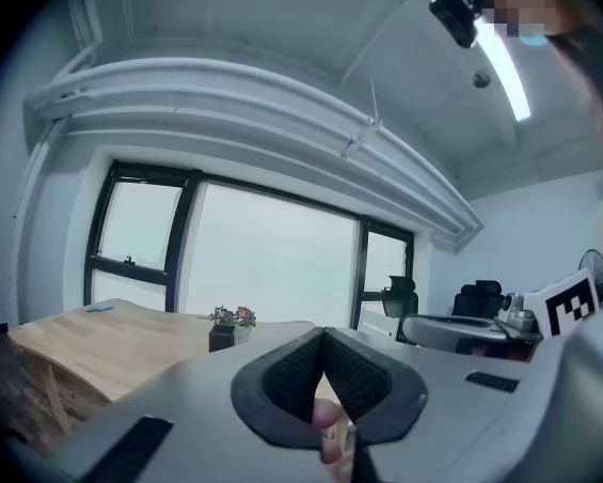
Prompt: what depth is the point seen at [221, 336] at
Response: 1.5 feet.

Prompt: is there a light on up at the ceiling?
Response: yes, a long bright light is on at the upper right.

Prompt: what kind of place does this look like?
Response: an office or lab-type room

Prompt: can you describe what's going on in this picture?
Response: it's a wide fisheye view of a pale room, with the dark-edged gripper jaws in the foreground and fingertips showing between them. behind them are a light wood table, a small potted plant with flowers, and black-framed windows. pipes run along the top of the wall, and there are dark chairs and a black-and-white marker board off to the right.

